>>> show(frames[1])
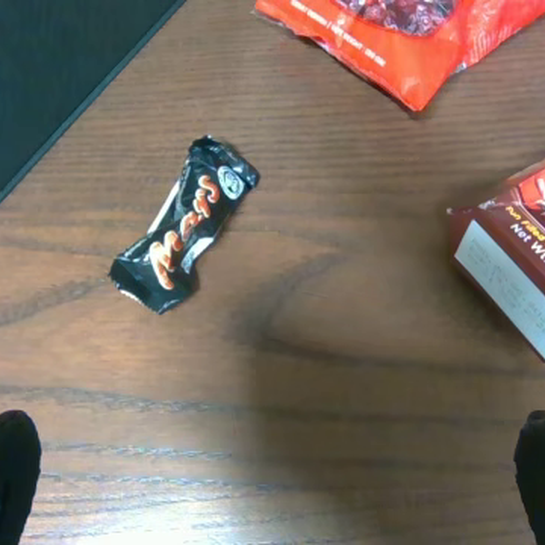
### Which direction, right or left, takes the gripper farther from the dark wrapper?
Right.

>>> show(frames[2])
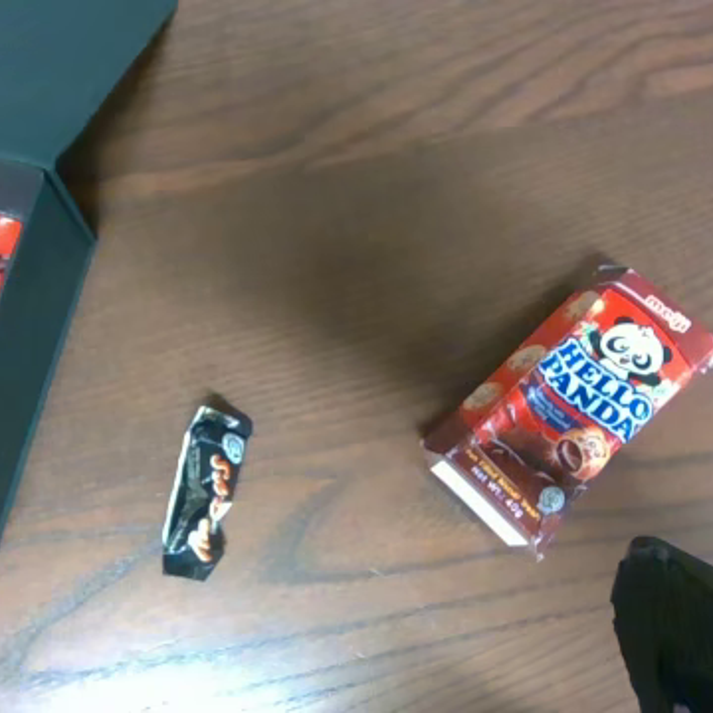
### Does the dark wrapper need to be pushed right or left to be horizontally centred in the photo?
Right.

